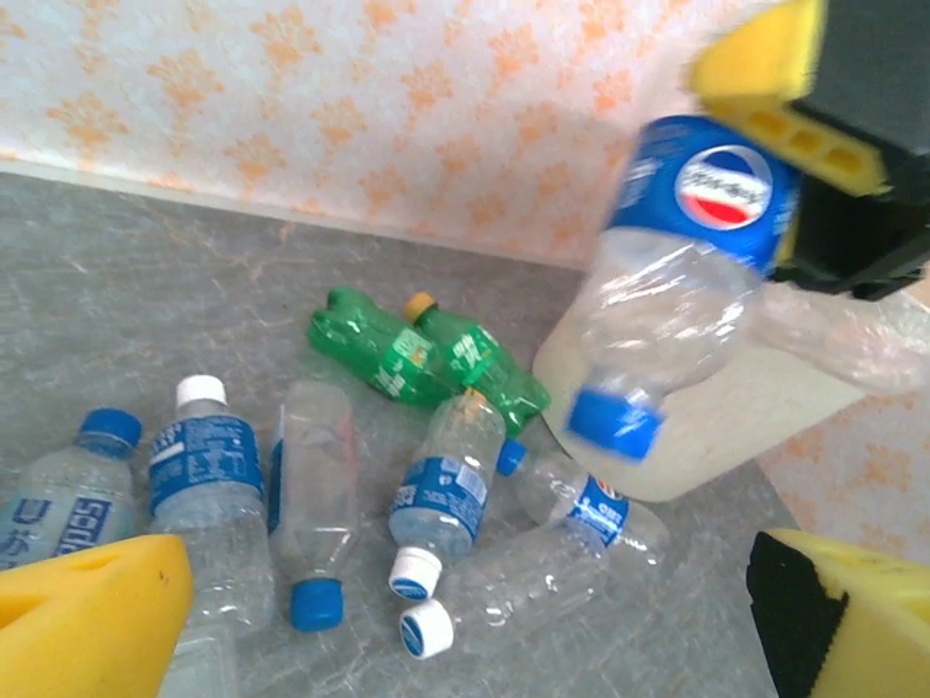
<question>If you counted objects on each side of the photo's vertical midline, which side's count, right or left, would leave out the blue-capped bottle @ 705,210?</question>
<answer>left</answer>
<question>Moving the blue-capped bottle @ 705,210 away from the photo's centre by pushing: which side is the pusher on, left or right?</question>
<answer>left</answer>
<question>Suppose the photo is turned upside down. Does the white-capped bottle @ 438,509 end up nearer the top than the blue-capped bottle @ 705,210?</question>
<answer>yes</answer>
